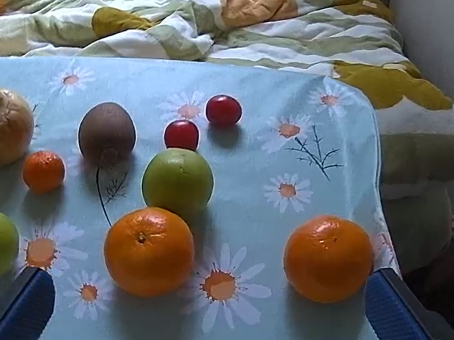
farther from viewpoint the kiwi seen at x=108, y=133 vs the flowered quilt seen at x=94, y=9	flowered quilt
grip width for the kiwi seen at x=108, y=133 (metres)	0.050
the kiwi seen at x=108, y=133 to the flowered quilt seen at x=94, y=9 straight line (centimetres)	63.7
